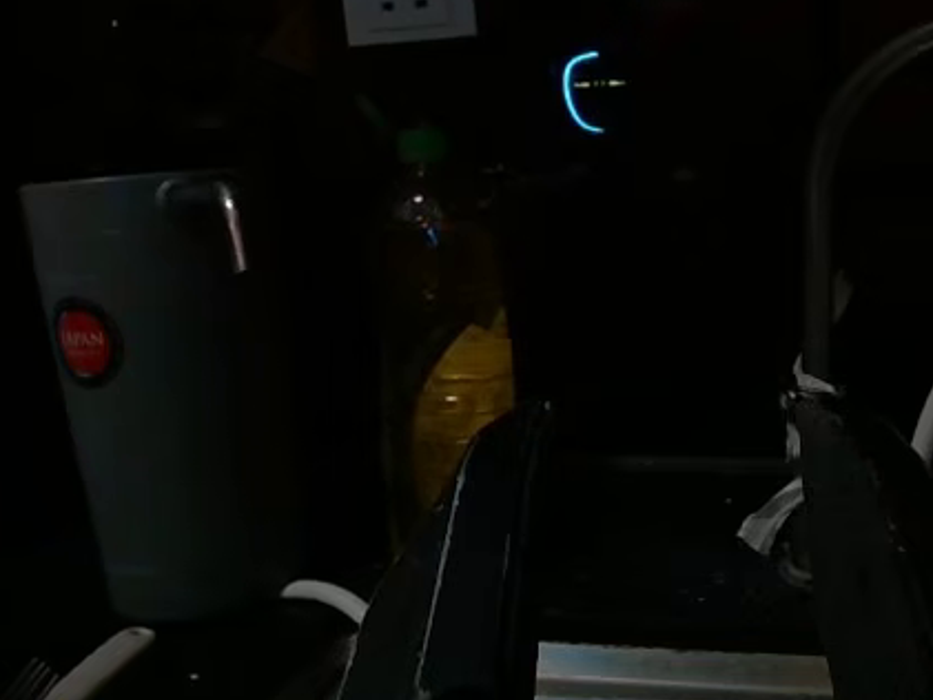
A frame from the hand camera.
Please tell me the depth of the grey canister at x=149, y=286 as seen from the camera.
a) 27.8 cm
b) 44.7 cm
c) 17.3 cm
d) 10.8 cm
b
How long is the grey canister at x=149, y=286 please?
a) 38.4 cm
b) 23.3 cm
b
